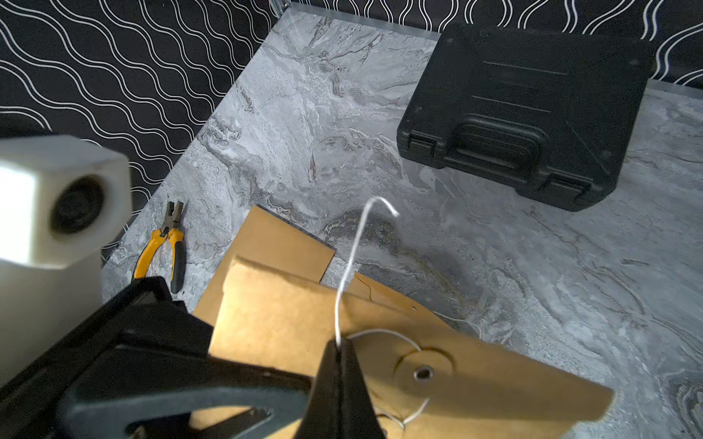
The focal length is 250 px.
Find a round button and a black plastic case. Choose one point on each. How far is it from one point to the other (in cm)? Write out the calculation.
Round button: pixel (422, 371), depth: about 10.0 cm
Black plastic case: pixel (524, 115), depth: about 29.0 cm
Difference across the image: about 25.1 cm
Depth difference = 29.0 - 10.0 = 19.0 cm
Straight-line distance = sqrt(difference across the image^2 + depth difference^2) = sqrt(25.1^2 + 19.0^2) = 31.5 cm
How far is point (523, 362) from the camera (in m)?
0.10
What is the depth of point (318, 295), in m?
0.09
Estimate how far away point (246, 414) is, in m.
0.10
